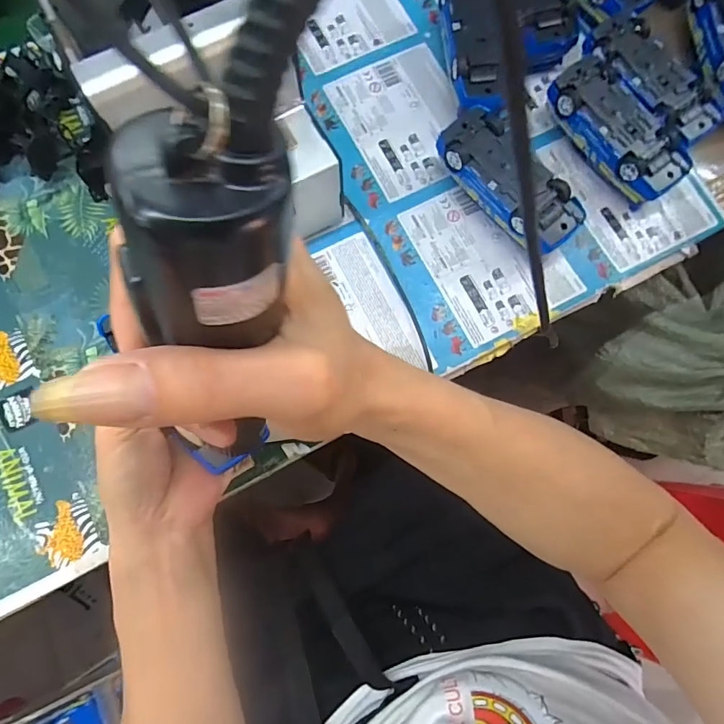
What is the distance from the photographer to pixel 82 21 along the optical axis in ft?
0.926

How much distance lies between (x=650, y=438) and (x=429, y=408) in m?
0.591

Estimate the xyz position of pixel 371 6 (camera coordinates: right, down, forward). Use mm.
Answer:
(9, -343, 436)

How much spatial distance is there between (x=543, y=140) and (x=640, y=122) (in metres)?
0.076

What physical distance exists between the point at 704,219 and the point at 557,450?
297 millimetres

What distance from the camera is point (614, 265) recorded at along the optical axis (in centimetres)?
38.5

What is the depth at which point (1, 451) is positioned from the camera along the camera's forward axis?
13.47 inches

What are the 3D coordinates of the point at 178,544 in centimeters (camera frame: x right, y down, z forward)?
(-11.4, 11.3, 27.9)

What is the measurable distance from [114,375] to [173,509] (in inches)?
7.80

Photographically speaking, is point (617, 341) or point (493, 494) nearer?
point (493, 494)

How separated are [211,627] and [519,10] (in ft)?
1.769

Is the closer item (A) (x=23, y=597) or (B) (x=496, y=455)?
(B) (x=496, y=455)

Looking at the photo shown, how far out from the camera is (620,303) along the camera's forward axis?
58.9 cm

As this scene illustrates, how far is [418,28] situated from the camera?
432 mm

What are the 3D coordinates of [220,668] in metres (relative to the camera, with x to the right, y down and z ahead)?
(-0.091, 0.196, 0.289)

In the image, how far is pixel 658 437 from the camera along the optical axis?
0.639m

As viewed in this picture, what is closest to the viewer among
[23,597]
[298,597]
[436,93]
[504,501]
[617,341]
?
[504,501]

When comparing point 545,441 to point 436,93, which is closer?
point 545,441

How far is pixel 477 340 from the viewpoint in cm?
36.7

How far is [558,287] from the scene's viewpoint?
378 mm

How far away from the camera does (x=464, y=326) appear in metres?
0.370

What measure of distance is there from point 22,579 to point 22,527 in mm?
36

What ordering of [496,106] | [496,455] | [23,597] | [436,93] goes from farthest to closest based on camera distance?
[436,93], [496,106], [23,597], [496,455]
